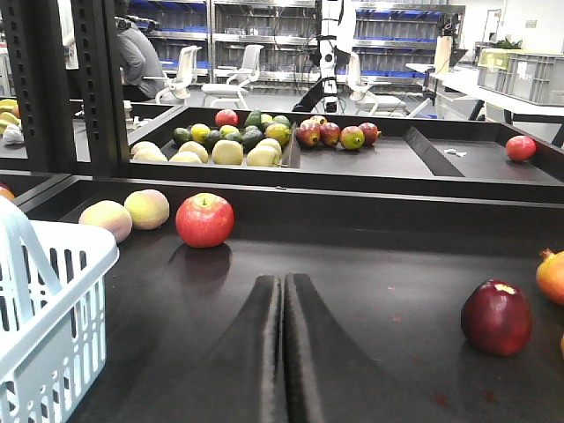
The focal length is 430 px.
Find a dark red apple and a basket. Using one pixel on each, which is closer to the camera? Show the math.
Dark red apple: at (496, 321), depth ≈ 49.5 cm
Basket: at (46, 259), depth ≈ 33.7 cm
Compare the depths: 33.7 < 49.5
Closer: basket
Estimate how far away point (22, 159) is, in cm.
97.3
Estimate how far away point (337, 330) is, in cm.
8.6
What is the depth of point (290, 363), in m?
0.10
